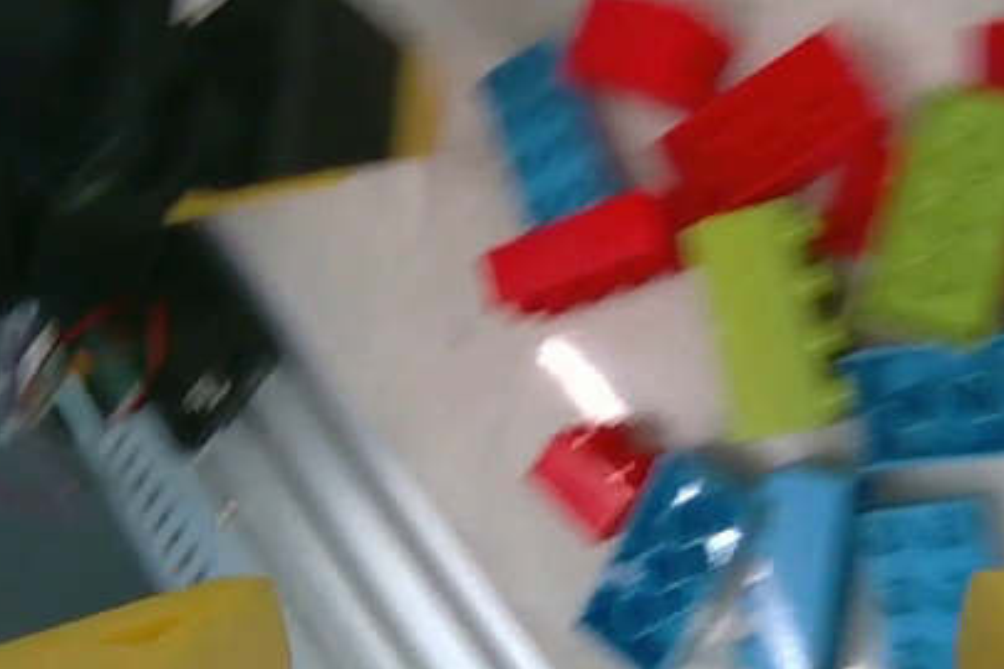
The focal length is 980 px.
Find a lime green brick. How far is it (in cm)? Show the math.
Location: (777, 335)
Edge pixels: (743, 211), (802, 429)
Size in the image = sqrt((802 - 743)**2 + (429 - 211)**2) = 226 px
Real size ~ 6.3 cm
Distance from the camera = focal length * real size / size in the image = 980 * 6.3 / 226 = 27.3 cm
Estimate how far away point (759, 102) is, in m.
0.29
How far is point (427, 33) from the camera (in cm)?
37.7
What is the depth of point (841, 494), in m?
0.26
